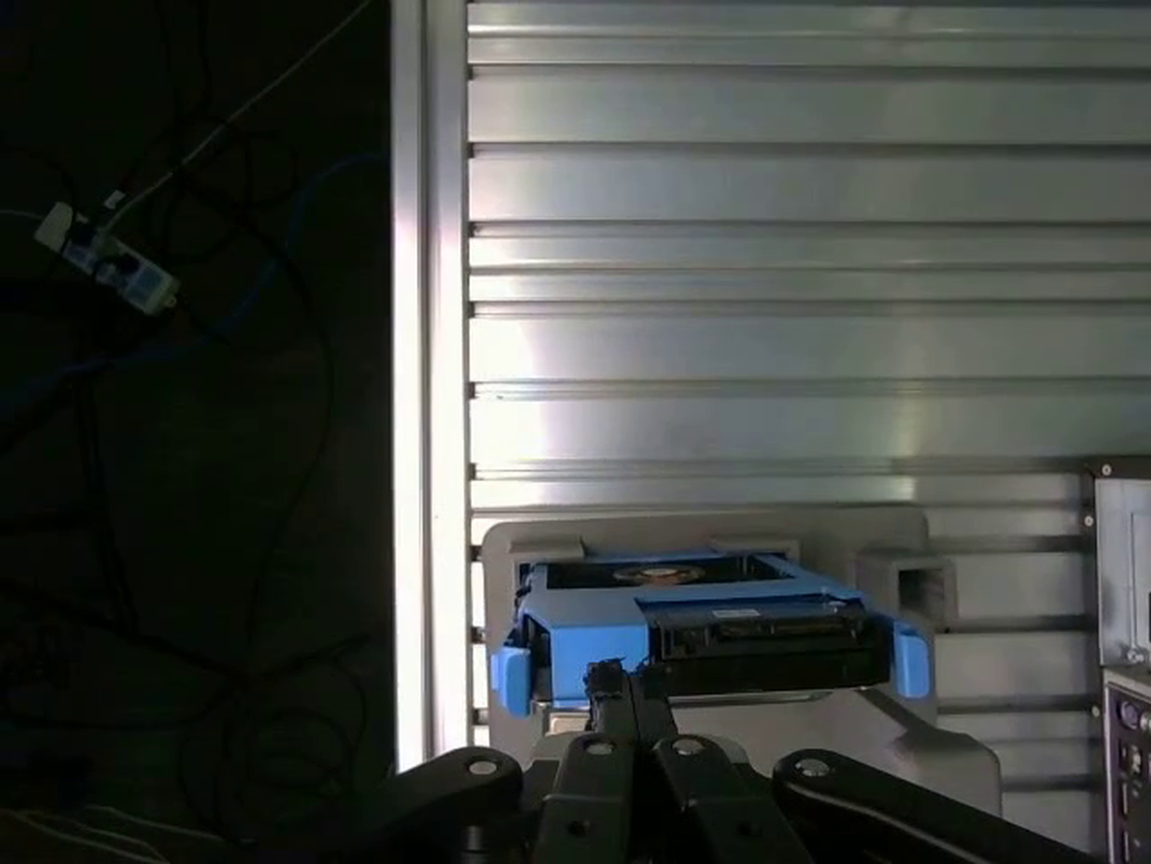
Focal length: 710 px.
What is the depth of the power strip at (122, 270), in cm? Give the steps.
True span ≈ 23.0 cm
Opposite edges: (46, 219), (173, 304)
Span in the image = sqrt((173 - 46)^2 + (304 - 219)^2) = 153 px
Depth = focal length * true span / span in the image = 710 * 23.0 / 153 = 106.7 cm
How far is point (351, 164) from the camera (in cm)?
115.3
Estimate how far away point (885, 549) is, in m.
0.334
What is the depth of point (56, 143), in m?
1.120
